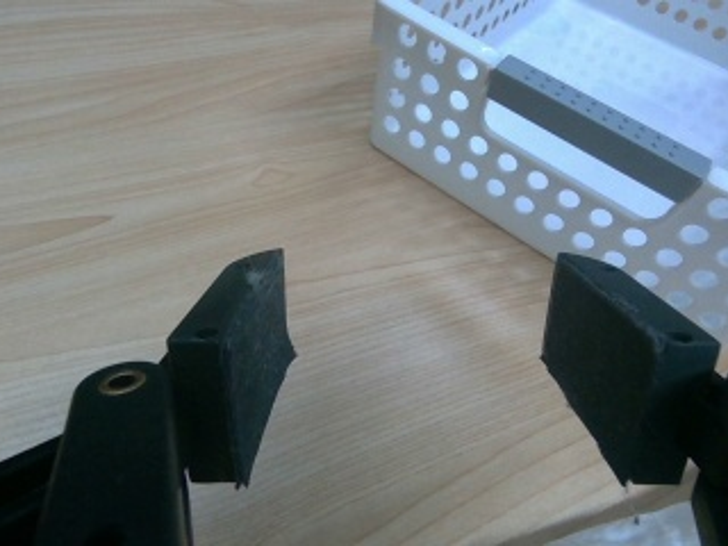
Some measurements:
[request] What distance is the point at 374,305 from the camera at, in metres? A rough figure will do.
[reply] About 0.21 m.
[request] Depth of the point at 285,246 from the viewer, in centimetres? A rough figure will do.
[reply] About 22 cm.
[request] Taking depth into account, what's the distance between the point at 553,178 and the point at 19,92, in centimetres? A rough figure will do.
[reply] About 26 cm.
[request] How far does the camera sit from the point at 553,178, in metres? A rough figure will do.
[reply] About 0.20 m.
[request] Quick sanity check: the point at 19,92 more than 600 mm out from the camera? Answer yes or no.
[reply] No.
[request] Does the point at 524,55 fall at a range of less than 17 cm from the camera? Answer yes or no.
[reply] No.
